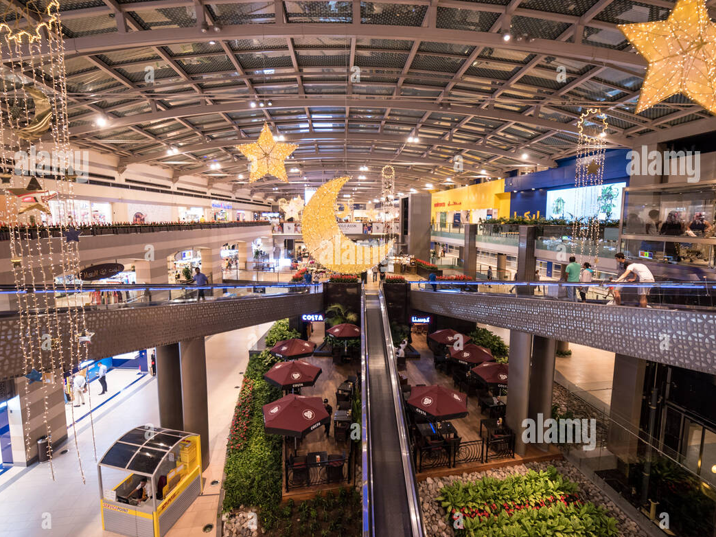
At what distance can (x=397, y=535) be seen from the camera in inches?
195

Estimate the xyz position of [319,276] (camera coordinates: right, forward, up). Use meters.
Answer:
(-2.10, 19.91, -0.48)

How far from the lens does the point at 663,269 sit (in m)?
10.0

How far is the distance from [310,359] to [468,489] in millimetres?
8753

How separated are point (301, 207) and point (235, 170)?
27.9 ft

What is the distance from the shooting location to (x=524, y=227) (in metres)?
17.5

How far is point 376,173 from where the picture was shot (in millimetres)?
42111

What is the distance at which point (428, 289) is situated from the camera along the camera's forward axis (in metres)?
14.7

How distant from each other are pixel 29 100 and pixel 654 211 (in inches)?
880

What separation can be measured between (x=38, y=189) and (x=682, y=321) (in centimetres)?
928

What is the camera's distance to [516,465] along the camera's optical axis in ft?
31.0

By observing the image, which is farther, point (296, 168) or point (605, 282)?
point (296, 168)

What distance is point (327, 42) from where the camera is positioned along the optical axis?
1276 centimetres

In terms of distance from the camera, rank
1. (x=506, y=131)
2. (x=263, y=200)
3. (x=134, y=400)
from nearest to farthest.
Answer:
(x=134, y=400) < (x=506, y=131) < (x=263, y=200)

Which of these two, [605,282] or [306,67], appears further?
[306,67]

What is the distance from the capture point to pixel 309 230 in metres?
13.3

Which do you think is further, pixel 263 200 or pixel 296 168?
pixel 263 200

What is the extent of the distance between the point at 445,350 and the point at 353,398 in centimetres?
529

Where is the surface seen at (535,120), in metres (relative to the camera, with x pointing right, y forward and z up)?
(8.10, 17.02, 6.69)

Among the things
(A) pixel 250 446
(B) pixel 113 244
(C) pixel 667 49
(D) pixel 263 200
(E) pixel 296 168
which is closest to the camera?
(C) pixel 667 49

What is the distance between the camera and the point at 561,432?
33.7 feet

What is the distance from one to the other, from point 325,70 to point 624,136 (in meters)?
13.9

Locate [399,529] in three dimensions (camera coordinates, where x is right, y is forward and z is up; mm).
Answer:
(586, 5027, -3728)
